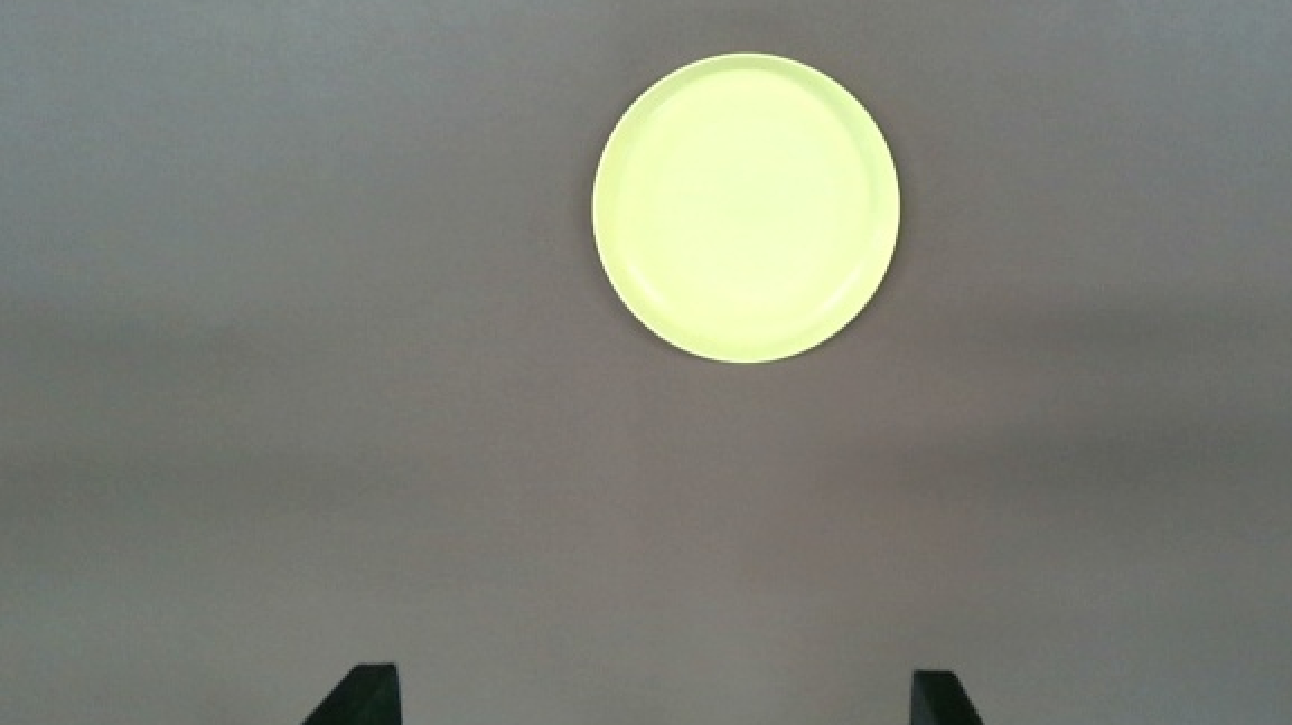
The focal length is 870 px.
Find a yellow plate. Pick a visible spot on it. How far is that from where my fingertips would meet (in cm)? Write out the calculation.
Where the fingertips would meet: at (665, 692), depth ≈ 16.4 cm
Yellow plate: at (744, 193), depth ≈ 52.9 cm
Ahead = object depth - fingertip depth = 52.9 - 16.4 = 36.5 cm
Right of the fingertips ≈ 2.4 cm
Down from the fingertips ≈ -17.2 cm
Distance = √(ahead² + right² + down²) = √(36.5² + 2.4² + (-17.2)²) = 40.4 cm
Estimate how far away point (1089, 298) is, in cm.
54.3
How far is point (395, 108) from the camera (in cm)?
52.4
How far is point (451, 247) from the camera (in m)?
0.546
